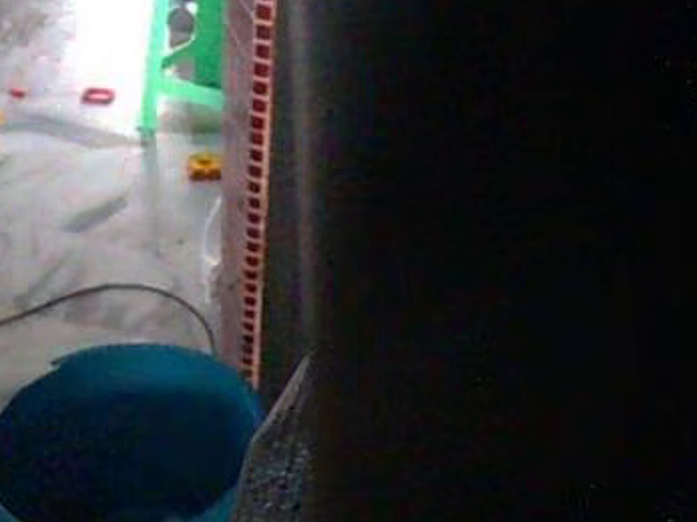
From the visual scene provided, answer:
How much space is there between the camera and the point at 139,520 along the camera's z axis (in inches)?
37.55

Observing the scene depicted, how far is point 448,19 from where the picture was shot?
5.1cm

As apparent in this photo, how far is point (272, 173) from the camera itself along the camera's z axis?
82.0cm

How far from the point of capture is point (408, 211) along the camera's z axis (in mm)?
54

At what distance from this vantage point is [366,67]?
0.052 meters

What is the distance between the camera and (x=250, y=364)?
982 mm
